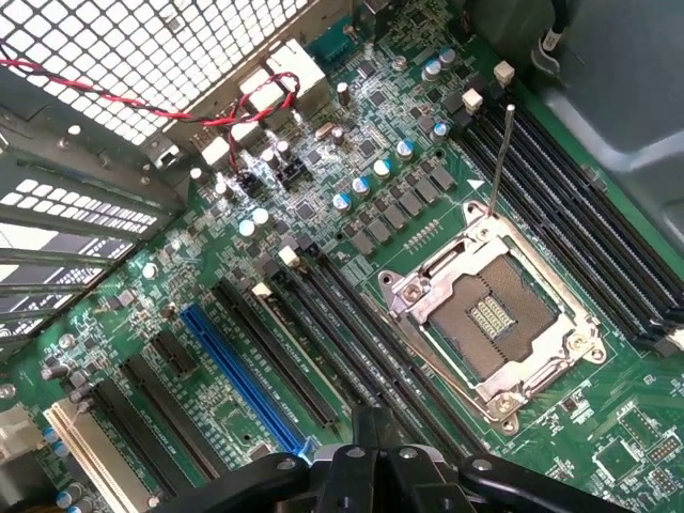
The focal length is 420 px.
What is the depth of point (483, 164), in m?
0.21
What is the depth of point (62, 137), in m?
0.15
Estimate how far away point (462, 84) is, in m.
0.22
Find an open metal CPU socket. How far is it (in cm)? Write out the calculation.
Position in the image: (497, 322)
Opposite edges: (435, 253), (548, 385)
Span in the image = √((548 − 435)² + (385 − 253)²) = 174 px
Physical span ≈ 8.4 cm
Distance from the camera = focal length × physical span ÷ span in the image = 420 × 8.4 ÷ 174 = 20.3 cm
